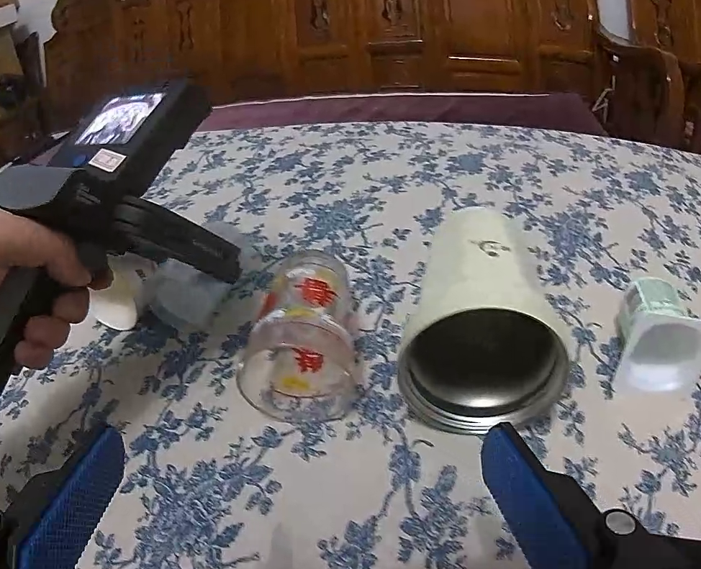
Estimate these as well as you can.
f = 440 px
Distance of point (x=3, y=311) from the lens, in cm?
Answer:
Approximately 17 cm.
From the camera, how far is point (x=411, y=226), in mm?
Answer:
That's 416 mm.
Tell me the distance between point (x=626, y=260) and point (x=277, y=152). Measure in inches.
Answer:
Close to 18 in.
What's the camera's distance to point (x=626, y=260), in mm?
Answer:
It's 347 mm away.
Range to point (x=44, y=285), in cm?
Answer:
Approximately 19 cm.
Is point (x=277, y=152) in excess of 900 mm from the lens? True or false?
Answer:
false
